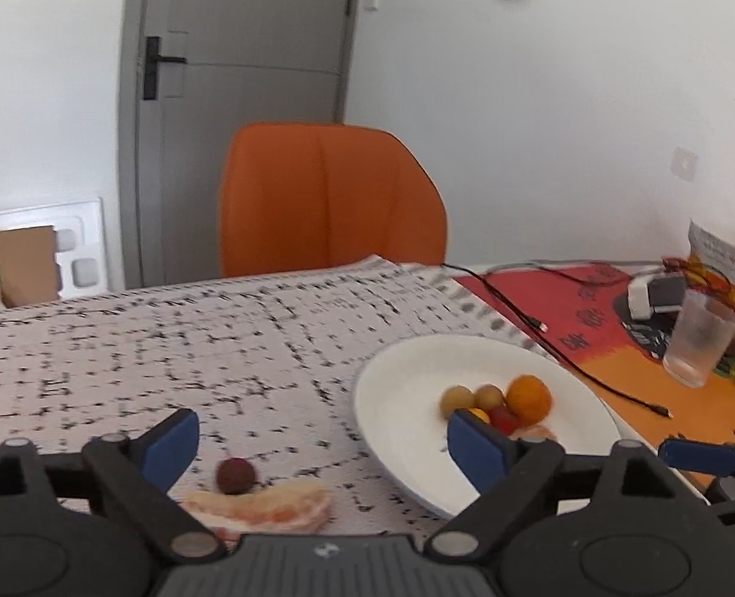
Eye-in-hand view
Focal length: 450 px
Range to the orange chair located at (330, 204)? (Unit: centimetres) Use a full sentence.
The orange chair located at (330, 204) lies at roughly 84.3 centimetres from the camera.
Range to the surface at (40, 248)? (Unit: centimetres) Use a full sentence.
The surface at (40, 248) lies at roughly 127.0 centimetres from the camera.
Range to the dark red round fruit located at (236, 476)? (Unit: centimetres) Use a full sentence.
The dark red round fruit located at (236, 476) lies at roughly 24.0 centimetres from the camera.
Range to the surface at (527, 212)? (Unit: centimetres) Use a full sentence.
The surface at (527, 212) lies at roughly 105.4 centimetres from the camera.
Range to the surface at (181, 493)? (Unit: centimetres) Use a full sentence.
The surface at (181, 493) lies at roughly 23.3 centimetres from the camera.
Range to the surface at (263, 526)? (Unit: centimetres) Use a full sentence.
The surface at (263, 526) lies at roughly 21.1 centimetres from the camera.
